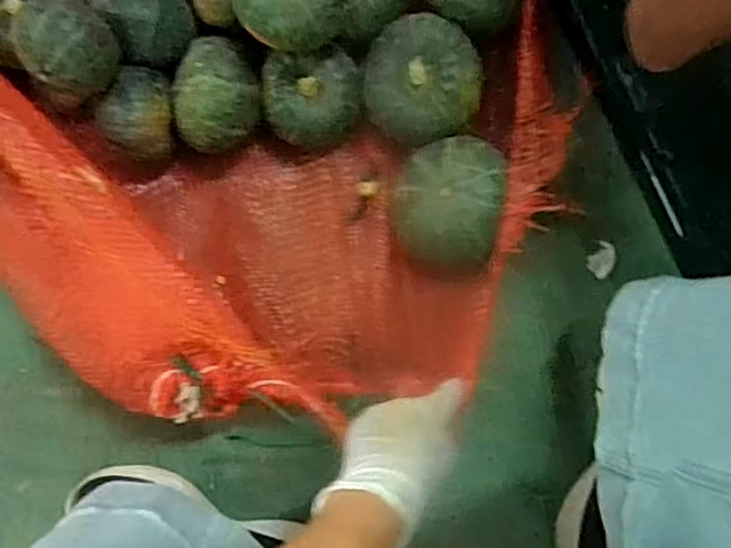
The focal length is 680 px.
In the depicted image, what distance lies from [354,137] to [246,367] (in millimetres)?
248

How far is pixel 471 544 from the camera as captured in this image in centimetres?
68.9

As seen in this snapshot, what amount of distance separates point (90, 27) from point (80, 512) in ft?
1.259

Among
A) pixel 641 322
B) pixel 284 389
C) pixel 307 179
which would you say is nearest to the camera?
pixel 641 322

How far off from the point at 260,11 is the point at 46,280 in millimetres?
281

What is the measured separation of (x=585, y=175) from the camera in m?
0.688

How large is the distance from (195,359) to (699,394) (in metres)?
0.378

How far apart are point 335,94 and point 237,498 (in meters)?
0.414

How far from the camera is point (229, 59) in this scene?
0.577 metres

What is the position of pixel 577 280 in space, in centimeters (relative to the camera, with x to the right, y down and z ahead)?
(20.5, 0.6, 66.1)

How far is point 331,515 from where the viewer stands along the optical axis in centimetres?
44.6

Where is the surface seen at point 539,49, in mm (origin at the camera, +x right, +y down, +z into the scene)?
(154, -199, 604)

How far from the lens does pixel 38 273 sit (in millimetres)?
570

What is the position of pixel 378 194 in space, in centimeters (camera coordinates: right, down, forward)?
(1.2, -7.3, 63.2)

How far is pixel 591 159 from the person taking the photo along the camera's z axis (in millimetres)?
682

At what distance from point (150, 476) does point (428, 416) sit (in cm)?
31.0

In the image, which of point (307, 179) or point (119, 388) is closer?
point (119, 388)

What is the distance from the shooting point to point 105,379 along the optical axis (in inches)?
21.70

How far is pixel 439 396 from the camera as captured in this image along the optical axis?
1.772 feet

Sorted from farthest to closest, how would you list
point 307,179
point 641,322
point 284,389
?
1. point 307,179
2. point 284,389
3. point 641,322

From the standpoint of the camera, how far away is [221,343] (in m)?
0.539

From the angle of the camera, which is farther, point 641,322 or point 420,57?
point 420,57
